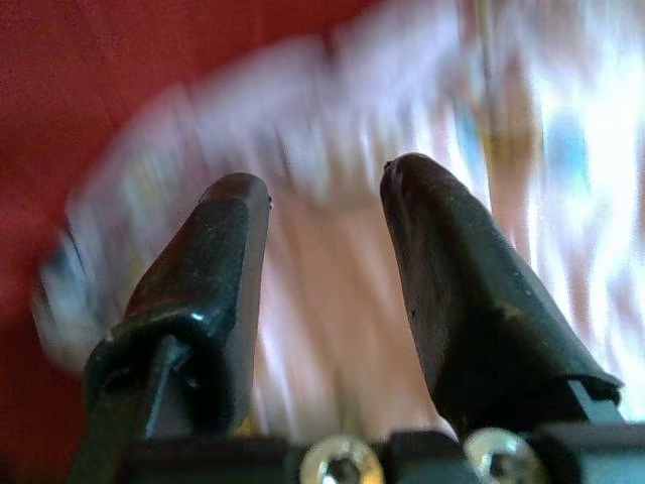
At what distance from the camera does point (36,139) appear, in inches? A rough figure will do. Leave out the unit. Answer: 12
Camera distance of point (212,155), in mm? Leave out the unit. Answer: 349
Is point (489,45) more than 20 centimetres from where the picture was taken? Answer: Yes.
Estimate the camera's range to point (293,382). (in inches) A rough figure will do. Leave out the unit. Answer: 12
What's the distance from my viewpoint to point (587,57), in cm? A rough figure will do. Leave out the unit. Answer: 41
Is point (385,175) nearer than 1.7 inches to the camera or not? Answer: No.
